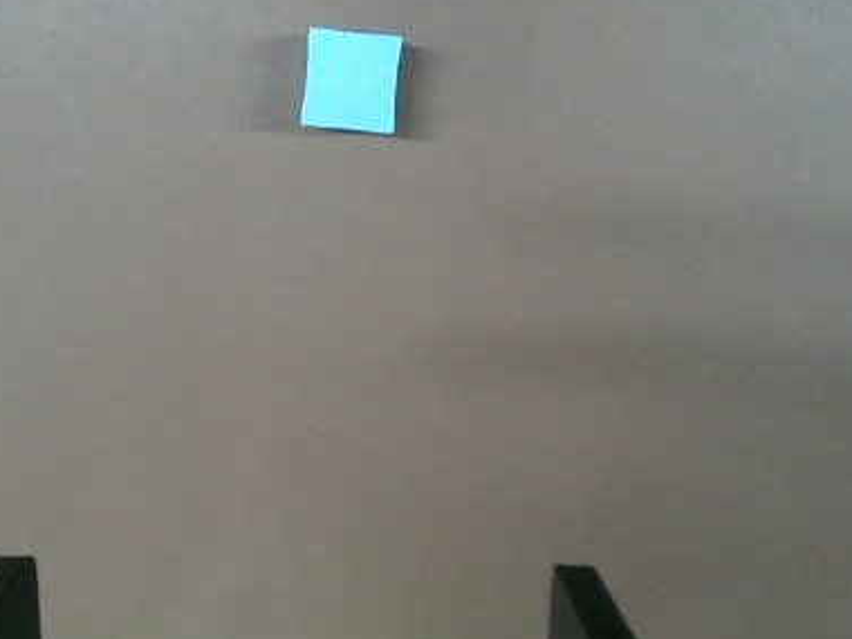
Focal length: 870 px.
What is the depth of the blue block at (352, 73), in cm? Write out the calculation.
True size: about 5.8 cm
Edge pixels: (347, 128), (356, 34)
Size in the image = sqrt((356 - 347)^2 + (128 - 34)^2) = 94 px
Depth = focal length * true size / size in the image = 870 * 5.8 / 94 = 53.7 cm
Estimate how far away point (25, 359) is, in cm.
65.2
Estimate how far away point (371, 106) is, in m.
0.552
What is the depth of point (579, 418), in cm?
65.0
